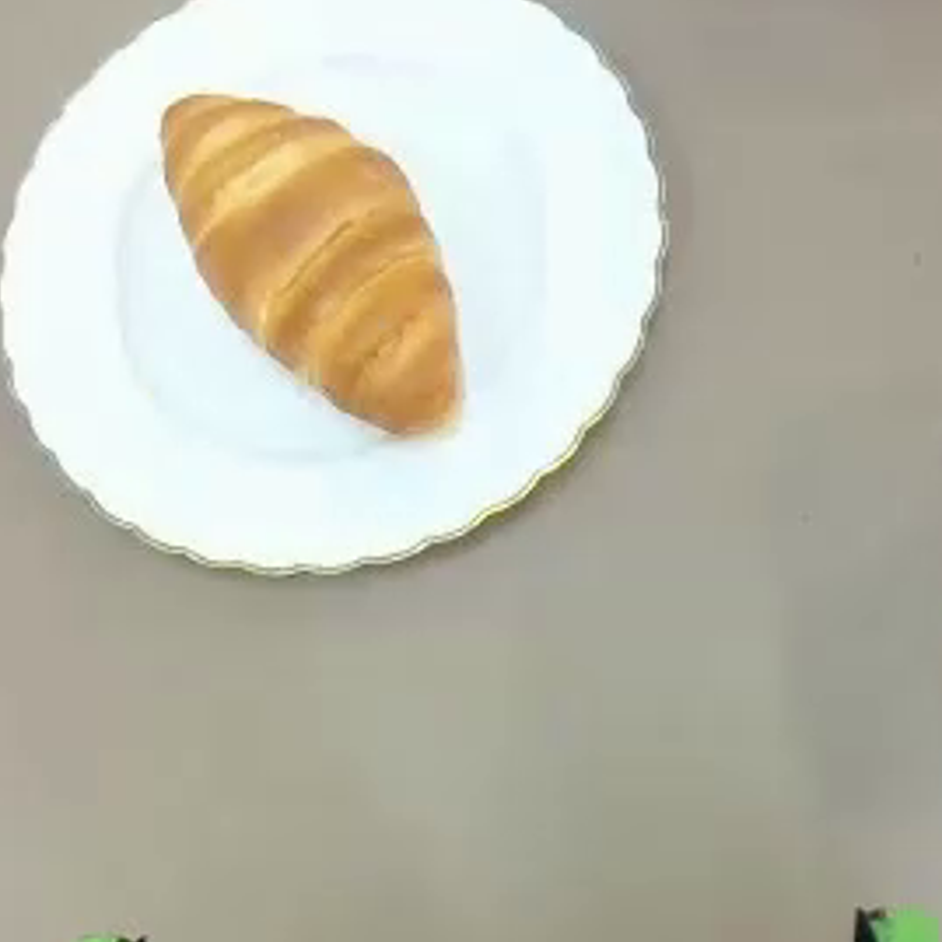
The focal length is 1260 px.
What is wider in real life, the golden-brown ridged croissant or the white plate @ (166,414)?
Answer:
the white plate
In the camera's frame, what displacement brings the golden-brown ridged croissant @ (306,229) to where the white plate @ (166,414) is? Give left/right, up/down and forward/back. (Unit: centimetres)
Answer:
4.8 cm to the left, then 5.1 cm down, then 3.4 cm forward
